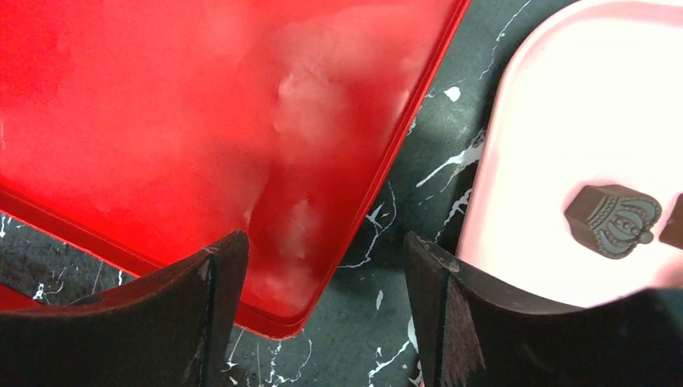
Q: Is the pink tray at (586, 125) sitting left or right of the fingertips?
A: I'm going with right.
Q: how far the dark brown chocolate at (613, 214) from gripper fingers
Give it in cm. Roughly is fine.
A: 11 centimeters.
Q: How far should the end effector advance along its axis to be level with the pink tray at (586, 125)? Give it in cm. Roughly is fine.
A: Looks like 2 centimeters.
